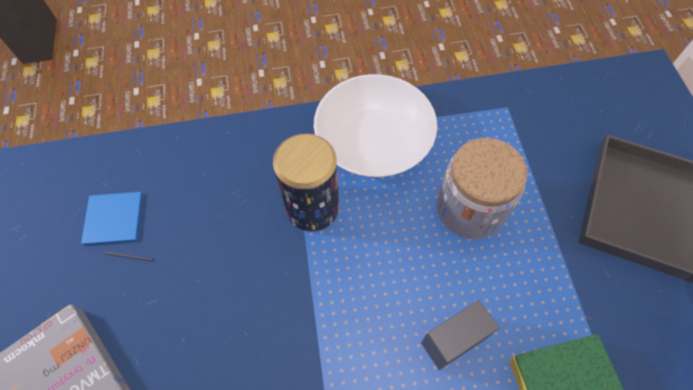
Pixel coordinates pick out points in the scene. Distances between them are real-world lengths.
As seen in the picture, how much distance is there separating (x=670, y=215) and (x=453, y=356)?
34.3 cm

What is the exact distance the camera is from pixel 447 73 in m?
1.663

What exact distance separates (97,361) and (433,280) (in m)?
0.372

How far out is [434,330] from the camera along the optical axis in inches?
19.73

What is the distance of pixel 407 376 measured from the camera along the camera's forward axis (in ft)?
1.754

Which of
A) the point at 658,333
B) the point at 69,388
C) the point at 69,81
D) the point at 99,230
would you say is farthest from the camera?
the point at 69,81

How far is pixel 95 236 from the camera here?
60.5 centimetres

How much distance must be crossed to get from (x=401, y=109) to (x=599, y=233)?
291 millimetres

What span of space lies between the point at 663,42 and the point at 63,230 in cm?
189.3

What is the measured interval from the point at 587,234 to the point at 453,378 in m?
0.228

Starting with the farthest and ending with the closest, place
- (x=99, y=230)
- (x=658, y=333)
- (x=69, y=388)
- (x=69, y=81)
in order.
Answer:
1. (x=69, y=81)
2. (x=99, y=230)
3. (x=658, y=333)
4. (x=69, y=388)

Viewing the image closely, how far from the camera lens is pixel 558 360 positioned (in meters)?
0.512

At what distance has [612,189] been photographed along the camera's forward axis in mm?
629

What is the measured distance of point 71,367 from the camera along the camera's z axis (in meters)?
0.518

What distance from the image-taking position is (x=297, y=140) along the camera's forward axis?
0.526m

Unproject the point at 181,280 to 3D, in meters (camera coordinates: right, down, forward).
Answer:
(-0.193, 0.100, 0.586)

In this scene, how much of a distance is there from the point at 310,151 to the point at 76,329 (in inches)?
12.41

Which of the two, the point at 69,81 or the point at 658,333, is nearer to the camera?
the point at 658,333

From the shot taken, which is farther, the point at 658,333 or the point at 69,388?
the point at 658,333

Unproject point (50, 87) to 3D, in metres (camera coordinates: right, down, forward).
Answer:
(-0.980, -0.357, 1.656)

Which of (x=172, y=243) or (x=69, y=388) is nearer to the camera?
(x=69, y=388)

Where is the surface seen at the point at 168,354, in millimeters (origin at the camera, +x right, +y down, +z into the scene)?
(-195, 175, 548)

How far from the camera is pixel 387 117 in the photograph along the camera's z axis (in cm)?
68.1
